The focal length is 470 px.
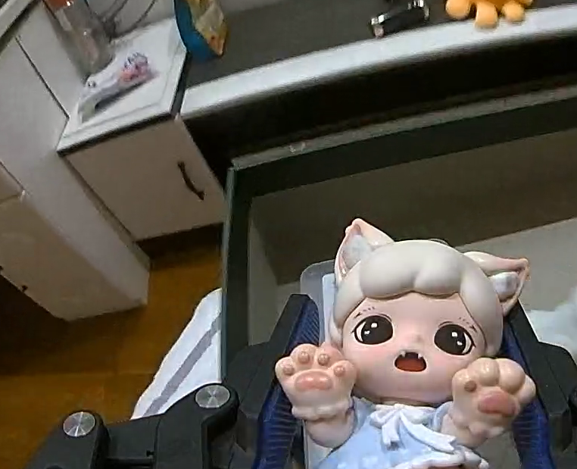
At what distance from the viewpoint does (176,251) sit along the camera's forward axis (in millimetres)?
1195

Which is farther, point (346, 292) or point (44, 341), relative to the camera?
point (44, 341)

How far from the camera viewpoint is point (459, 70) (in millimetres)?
776

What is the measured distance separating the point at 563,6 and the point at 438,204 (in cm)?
83.9

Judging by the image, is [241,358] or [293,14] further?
[293,14]

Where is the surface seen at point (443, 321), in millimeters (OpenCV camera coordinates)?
(31, 18, 90)

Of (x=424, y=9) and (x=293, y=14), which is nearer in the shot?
(x=424, y=9)

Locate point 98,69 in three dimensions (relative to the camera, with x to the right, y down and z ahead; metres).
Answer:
(-0.477, -0.373, 1.011)

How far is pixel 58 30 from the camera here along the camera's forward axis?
92.4cm

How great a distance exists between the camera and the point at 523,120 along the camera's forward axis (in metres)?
0.166

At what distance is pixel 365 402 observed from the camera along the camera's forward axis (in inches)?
3.67

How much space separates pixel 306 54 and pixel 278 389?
845mm

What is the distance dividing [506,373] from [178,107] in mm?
872

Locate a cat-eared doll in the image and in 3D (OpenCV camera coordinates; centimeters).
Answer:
(410, 384), at (2.3, 3.0, 8.7)

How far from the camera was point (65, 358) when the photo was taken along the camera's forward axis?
3.725 ft

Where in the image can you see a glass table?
(561, 134)

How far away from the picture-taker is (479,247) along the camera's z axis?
19.6cm

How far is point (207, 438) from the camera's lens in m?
0.075
